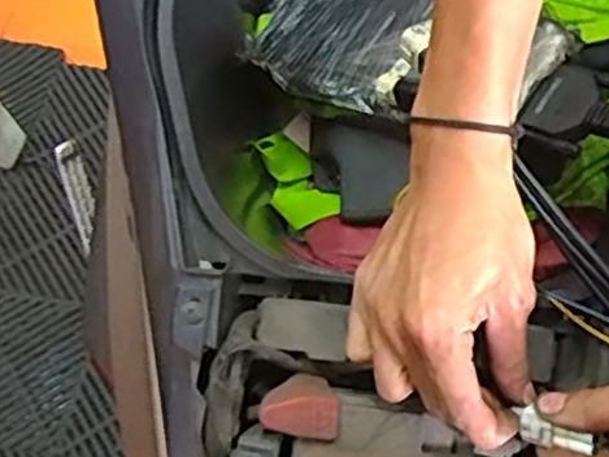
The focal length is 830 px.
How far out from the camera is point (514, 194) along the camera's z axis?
0.384 m

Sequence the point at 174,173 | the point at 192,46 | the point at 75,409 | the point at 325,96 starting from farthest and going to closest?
the point at 75,409 > the point at 192,46 > the point at 325,96 > the point at 174,173

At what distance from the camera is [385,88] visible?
0.480m

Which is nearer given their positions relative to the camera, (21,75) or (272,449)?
(272,449)

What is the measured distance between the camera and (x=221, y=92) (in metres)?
0.600

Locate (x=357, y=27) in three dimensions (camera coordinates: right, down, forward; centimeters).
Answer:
(3.5, -13.1, 53.7)

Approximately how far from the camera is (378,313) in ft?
1.278

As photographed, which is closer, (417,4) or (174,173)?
(174,173)

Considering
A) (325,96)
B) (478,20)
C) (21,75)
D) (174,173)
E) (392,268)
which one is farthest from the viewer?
(21,75)

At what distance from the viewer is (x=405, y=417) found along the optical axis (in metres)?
0.419

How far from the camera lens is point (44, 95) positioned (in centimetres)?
130.0

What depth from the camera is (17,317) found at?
1153 mm

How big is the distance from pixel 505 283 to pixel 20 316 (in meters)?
0.912

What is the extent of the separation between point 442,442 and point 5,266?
0.910 m

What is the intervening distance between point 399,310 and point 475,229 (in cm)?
5.1

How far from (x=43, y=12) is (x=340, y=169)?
0.970m

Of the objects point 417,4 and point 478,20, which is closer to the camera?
point 478,20

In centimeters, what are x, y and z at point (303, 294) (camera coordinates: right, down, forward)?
(0.0, 3.6, 45.1)

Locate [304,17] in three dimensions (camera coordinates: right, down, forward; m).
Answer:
(0.000, -0.145, 0.568)

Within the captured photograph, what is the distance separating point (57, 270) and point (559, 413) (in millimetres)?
926

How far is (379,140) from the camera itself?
1.798ft

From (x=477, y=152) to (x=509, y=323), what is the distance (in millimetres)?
83

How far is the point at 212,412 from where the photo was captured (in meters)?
0.420
